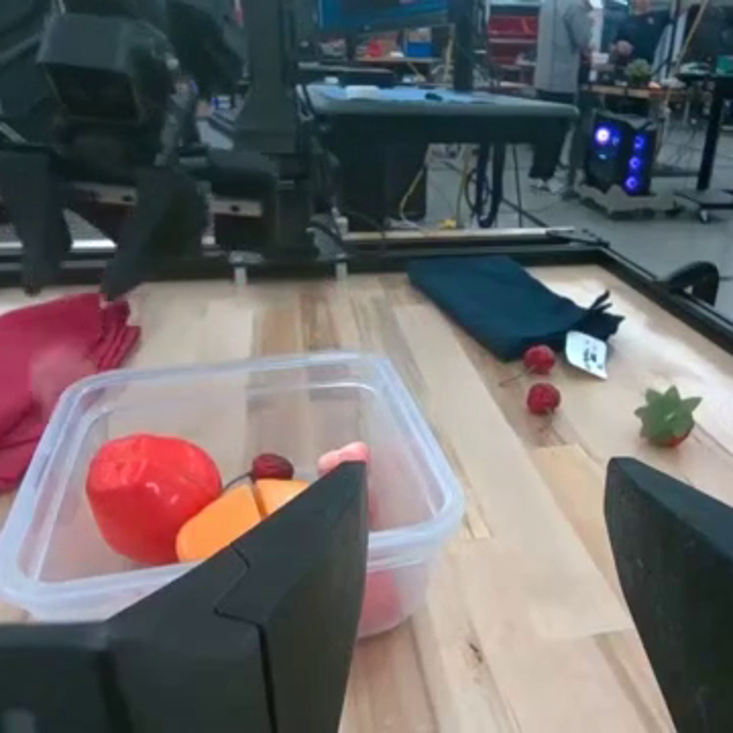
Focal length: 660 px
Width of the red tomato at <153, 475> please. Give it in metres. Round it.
roughly 0.05 m
